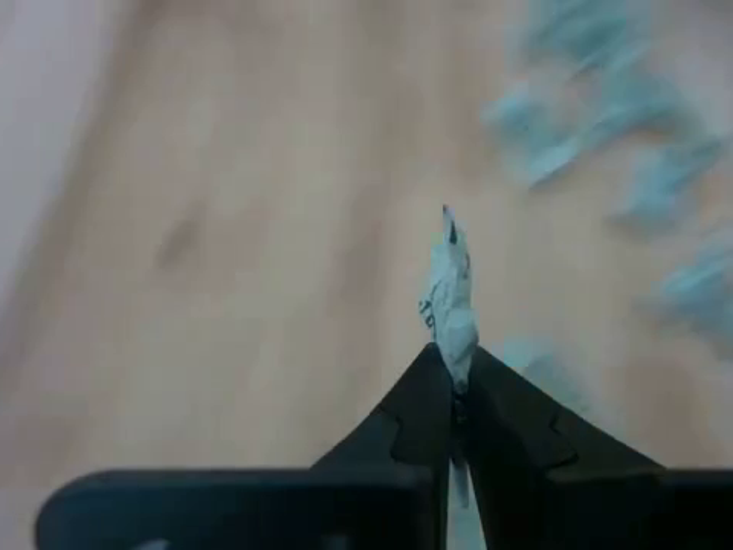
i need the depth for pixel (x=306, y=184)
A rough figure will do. approx. 22cm
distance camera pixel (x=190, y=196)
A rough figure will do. approx. 21cm
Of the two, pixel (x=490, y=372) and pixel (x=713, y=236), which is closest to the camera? pixel (x=490, y=372)
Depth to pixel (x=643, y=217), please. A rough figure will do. approx. 24cm
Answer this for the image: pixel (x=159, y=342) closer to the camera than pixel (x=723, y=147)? yep
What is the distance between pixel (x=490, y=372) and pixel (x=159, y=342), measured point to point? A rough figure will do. approx. 13cm
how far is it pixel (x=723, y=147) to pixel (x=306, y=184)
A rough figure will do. approx. 25cm
